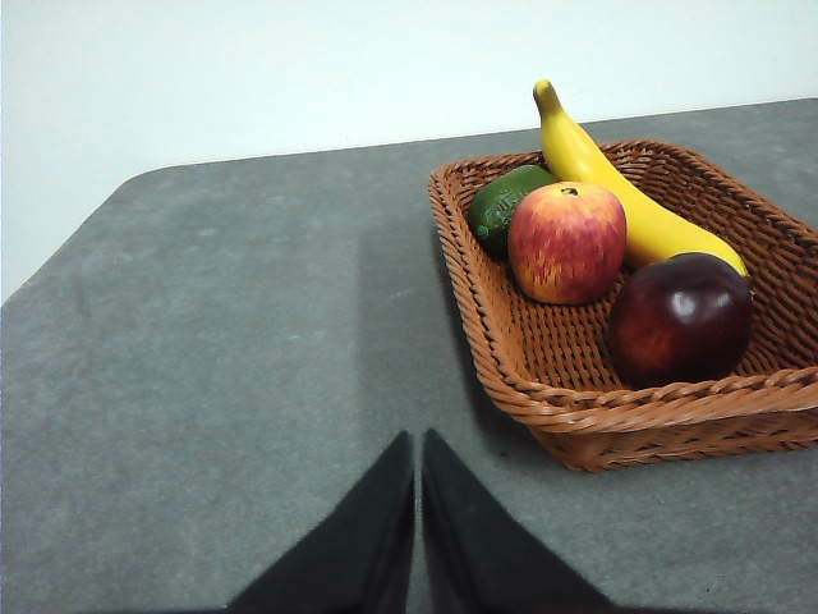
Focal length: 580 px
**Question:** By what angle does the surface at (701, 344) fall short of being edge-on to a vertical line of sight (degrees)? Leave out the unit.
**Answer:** 13

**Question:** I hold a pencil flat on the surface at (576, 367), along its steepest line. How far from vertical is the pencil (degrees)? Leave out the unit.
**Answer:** 89

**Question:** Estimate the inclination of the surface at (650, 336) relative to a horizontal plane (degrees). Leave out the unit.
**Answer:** 77

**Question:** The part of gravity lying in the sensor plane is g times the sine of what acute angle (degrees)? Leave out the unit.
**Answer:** 58

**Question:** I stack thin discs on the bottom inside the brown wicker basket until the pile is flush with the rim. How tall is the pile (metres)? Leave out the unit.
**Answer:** 0.053

